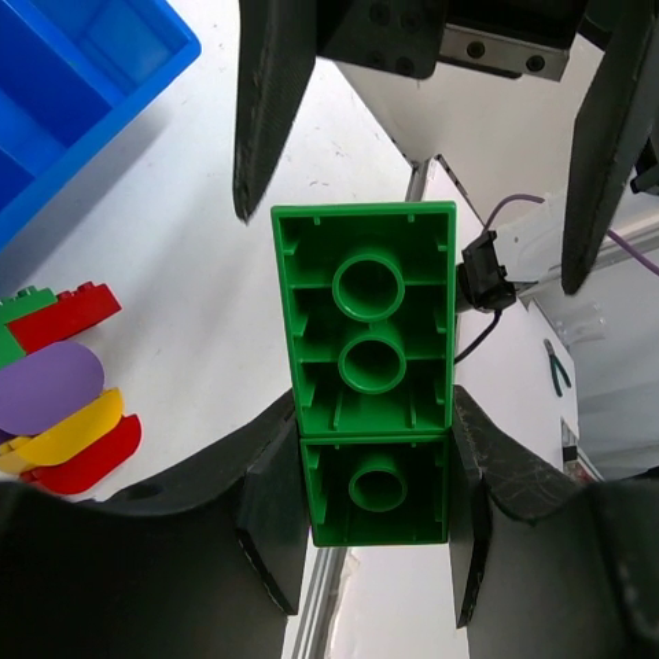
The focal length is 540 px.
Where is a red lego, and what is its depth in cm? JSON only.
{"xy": [78, 309], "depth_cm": 31.3}
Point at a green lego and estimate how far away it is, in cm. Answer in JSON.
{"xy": [365, 271], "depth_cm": 11.3}
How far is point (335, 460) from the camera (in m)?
0.131
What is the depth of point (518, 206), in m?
0.966
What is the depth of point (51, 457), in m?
0.278
